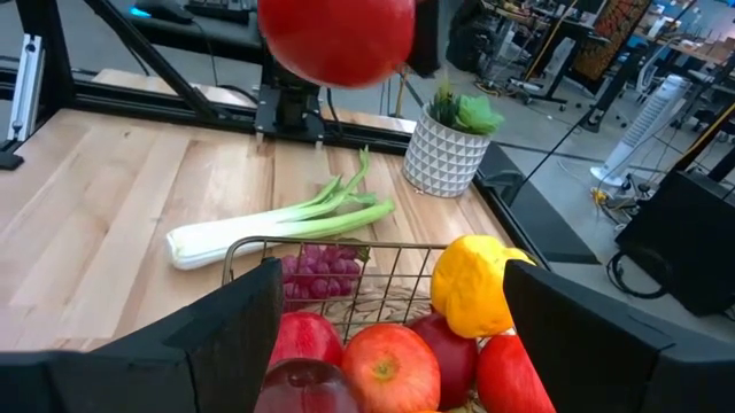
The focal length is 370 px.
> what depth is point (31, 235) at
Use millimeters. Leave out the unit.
386
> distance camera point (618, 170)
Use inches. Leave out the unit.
125.1
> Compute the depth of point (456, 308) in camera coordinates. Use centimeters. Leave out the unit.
30.2
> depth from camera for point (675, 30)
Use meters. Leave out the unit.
4.282
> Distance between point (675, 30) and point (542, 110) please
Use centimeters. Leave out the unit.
167.6
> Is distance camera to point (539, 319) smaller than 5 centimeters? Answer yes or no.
No
